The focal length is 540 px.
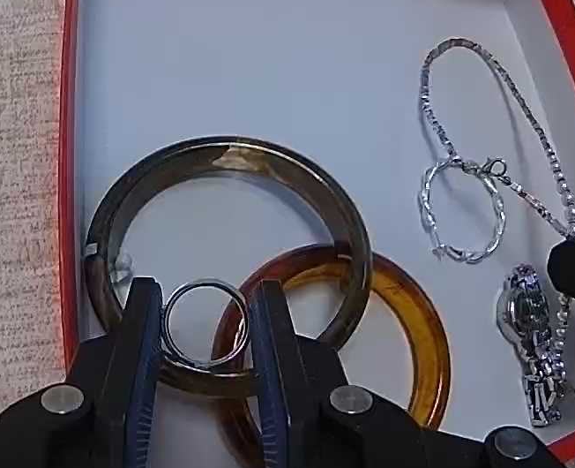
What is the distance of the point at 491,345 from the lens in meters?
0.185

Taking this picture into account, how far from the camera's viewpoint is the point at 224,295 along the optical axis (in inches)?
6.08

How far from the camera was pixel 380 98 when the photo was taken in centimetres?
19.6

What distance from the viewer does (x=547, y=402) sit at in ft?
0.596

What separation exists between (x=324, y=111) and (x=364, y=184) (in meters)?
0.029

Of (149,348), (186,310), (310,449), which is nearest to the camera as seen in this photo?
(310,449)

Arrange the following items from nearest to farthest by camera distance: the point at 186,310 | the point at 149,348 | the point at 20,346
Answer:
the point at 149,348 → the point at 20,346 → the point at 186,310

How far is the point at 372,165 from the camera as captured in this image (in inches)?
7.37

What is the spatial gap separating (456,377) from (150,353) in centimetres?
11.7

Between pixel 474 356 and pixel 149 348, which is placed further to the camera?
pixel 474 356

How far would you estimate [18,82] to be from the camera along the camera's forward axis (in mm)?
147

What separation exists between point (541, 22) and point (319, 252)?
0.530 ft

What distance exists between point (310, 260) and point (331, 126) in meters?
0.053

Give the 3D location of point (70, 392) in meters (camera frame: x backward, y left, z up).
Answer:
(-0.080, 0.034, -0.026)

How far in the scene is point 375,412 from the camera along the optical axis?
0.268 ft

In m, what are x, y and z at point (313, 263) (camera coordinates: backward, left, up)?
(-0.158, -0.008, -0.009)

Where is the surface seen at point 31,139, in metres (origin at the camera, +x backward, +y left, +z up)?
(-0.144, 0.074, 0.026)

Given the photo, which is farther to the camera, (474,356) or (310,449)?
(474,356)

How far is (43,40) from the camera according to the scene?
0.505 ft

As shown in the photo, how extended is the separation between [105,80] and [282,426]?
12.6cm

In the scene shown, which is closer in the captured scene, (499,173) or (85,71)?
(85,71)

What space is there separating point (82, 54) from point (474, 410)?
7.05 inches

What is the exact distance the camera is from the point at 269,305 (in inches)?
4.43
